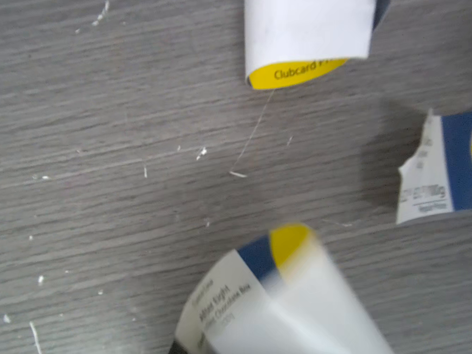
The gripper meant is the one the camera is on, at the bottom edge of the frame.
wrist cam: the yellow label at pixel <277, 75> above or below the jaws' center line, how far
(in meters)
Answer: up: 0.091 m
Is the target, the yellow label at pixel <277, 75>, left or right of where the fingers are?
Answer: right
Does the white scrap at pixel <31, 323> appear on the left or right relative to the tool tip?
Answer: left
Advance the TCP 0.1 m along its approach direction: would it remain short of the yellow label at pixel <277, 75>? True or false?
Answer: false
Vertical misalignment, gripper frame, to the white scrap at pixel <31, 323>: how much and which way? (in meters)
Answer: up: 0.004 m
